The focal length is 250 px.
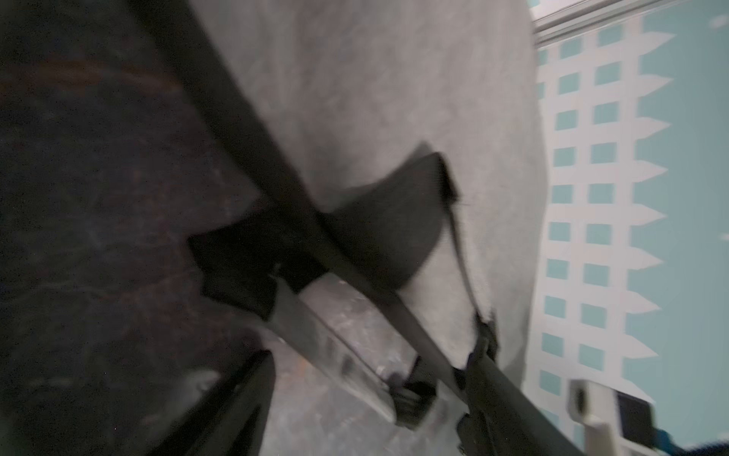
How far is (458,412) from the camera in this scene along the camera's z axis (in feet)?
0.794

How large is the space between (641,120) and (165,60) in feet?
1.872

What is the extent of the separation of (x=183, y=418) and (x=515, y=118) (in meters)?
0.257

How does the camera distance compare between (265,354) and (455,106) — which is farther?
(455,106)

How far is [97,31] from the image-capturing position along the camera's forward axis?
6.3cm

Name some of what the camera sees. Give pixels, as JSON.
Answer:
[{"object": "black strap", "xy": [355, 276]}]

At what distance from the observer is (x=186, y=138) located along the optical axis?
77mm

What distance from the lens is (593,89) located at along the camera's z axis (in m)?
0.422

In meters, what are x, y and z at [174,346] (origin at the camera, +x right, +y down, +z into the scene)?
(-0.058, 0.035, 0.077)

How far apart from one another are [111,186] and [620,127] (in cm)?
58.3

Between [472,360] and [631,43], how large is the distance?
0.571m

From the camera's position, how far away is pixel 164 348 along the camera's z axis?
7.5 cm

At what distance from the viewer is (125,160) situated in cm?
6.7

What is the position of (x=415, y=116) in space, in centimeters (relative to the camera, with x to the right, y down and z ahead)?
(2.0, -4.1, 10.6)

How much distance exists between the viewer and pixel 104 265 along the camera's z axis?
0.065 m

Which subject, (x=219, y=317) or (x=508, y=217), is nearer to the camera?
(x=219, y=317)

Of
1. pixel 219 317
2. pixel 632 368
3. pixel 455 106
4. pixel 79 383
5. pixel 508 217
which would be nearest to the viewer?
pixel 79 383

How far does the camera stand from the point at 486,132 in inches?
6.40
